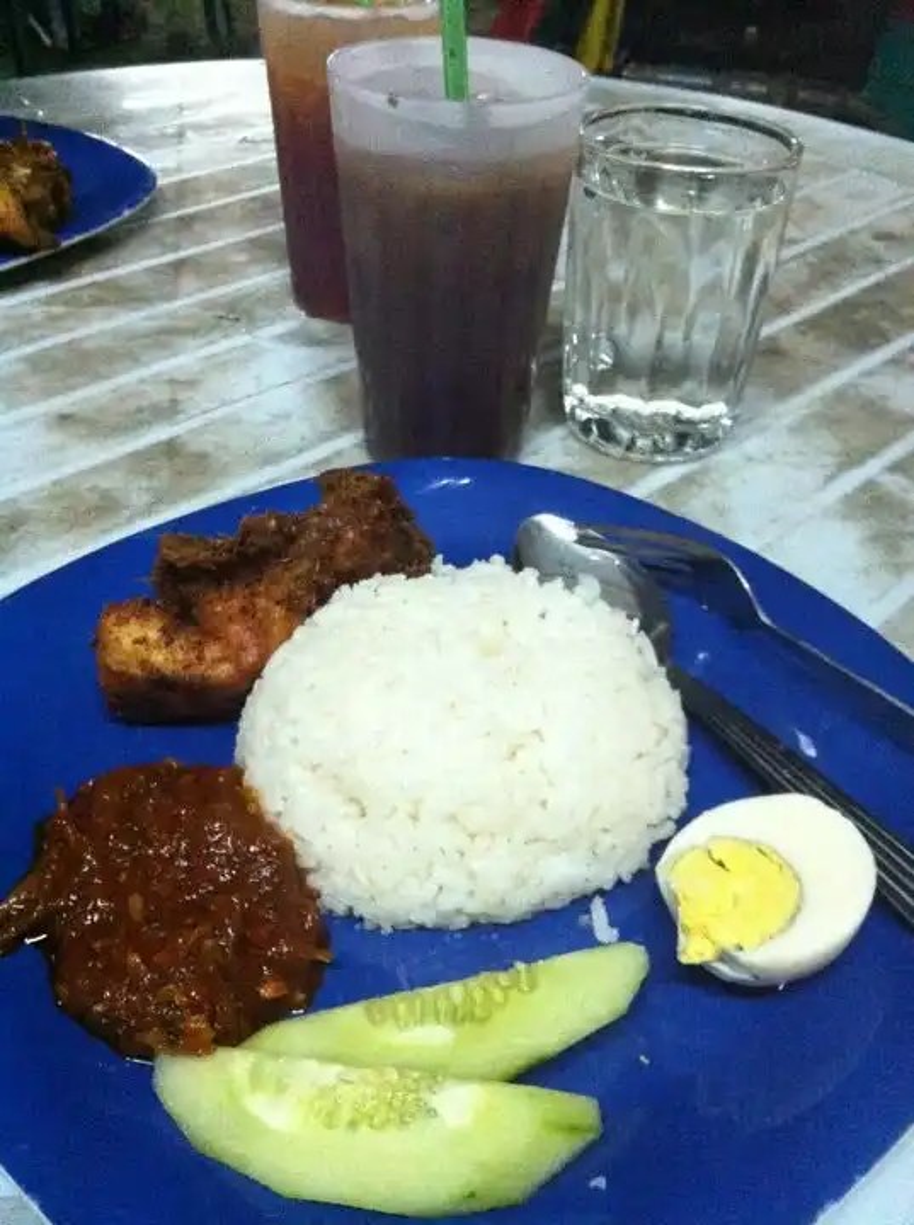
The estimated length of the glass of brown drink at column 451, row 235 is twelve centimetres.
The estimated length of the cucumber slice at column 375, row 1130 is nine centimetres.
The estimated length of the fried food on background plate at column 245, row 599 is nine centimetres.
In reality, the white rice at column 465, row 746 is eleven centimetres wide.
